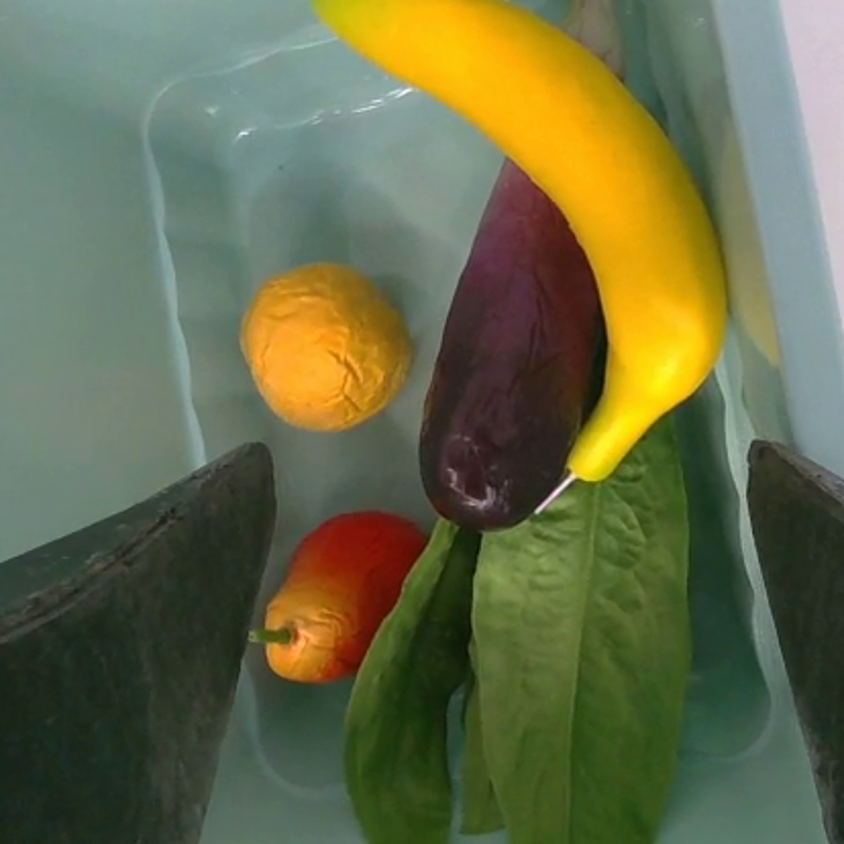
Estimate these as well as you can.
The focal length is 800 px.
> Tallying items from right to left across the image, does the yellow banana get tallied before the red-orange fruit @ [345, 592]?
yes
> Scanning the photo from top to bottom, which of the red-orange fruit @ [345, 592] or the yellow banana would you reach first?
the yellow banana
> Which side of the photo, bottom or top, should a crop start from so that the red-orange fruit @ [345, 592] disappears before the yellow banana?
bottom
> Suppose the red-orange fruit @ [345, 592] leans over sideways onto the yellow banana. Which side of the red-orange fruit @ [345, 592] should be propped, right or left, camera's view?
right
